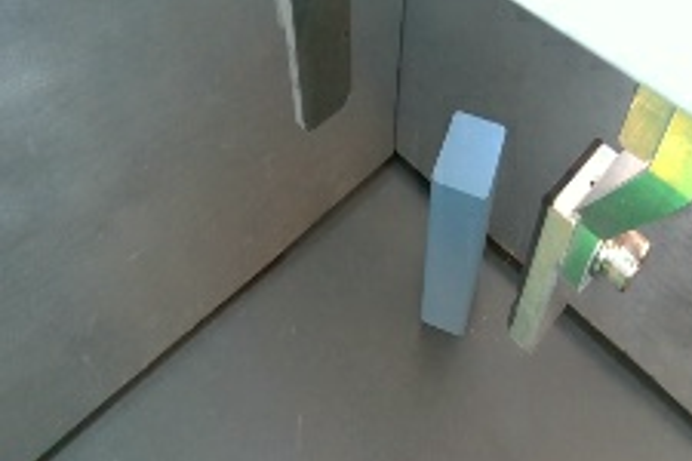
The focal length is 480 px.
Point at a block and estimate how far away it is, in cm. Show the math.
Location: (465, 170)
Endpoints: (431, 218), (486, 228)
Size in pixels = √((486 − 431)² + (228 − 218)²) = 56 px
Physical size ≈ 3.1 cm
Distance from the camera = focal length × physical size ÷ size in pixels = 480 × 3.1 ÷ 56 = 26.6 cm
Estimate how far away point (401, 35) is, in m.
0.410
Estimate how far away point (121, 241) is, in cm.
30.4
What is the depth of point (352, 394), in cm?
31.5
